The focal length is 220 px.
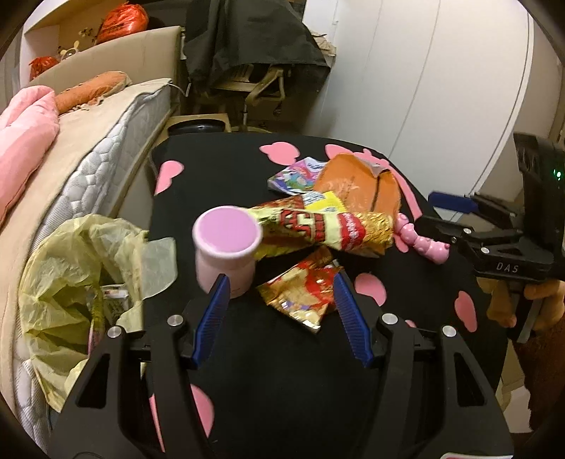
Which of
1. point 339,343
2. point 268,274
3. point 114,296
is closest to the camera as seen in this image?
point 339,343

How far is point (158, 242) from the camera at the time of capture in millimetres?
179

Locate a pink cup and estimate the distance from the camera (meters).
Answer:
(227, 247), 0.142 meters

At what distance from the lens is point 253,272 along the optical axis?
188 mm

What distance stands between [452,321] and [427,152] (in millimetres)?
595

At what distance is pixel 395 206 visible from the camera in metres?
0.247

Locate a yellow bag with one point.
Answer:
[63,293]

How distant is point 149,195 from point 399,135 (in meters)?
0.997

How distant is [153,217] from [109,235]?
0.231 ft

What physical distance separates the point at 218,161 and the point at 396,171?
1.387 feet

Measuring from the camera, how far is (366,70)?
0.792m

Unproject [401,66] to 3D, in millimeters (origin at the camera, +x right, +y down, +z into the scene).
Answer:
(480, -624, 581)

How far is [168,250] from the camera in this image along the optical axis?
17.9cm

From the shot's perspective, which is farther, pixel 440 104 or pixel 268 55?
pixel 268 55

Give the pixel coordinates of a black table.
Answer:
[283,371]

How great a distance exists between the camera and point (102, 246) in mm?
214

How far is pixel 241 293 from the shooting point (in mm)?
184

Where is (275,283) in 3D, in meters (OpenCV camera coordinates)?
(-0.003, 0.048, 0.173)

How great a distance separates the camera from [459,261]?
0.299 m
